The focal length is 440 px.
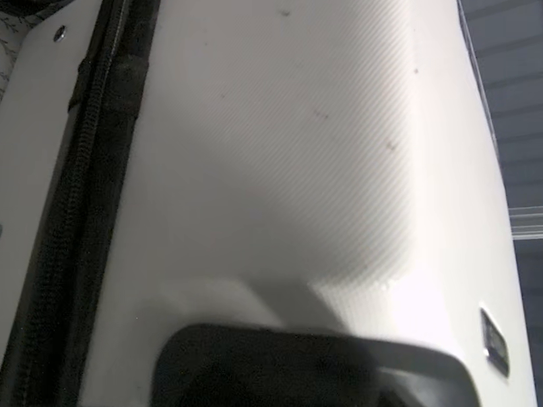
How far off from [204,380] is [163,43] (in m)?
0.11

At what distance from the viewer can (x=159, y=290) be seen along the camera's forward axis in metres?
0.12

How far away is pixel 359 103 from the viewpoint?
0.12 metres

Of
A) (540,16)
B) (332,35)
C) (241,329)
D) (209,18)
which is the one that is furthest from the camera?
(540,16)

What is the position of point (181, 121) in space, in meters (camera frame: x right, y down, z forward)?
(-0.028, -0.024, 0.135)

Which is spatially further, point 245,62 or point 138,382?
point 245,62

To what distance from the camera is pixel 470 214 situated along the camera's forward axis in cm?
15.6

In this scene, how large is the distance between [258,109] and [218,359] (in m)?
0.06

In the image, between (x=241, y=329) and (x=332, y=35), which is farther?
(x=332, y=35)

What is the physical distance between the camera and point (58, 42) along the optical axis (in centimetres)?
19.7

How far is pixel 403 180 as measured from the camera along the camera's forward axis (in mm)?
112

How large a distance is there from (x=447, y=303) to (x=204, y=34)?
101 mm

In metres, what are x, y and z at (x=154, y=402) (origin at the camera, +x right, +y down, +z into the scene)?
(-0.029, 0.044, 0.108)

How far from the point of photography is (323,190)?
111 mm

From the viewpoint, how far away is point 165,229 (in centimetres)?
12.3

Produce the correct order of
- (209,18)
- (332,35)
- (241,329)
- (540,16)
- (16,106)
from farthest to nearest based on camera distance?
(540,16) > (16,106) > (209,18) > (332,35) > (241,329)

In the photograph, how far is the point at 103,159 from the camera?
0.453 feet

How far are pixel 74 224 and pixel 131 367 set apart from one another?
4.5 cm

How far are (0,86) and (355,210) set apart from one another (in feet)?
0.71

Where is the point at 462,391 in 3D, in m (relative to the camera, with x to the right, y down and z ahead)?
(0.039, 0.037, 0.113)

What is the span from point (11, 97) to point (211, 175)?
15.5cm

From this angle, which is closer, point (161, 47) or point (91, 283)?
point (91, 283)

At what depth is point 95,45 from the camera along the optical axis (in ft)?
0.53
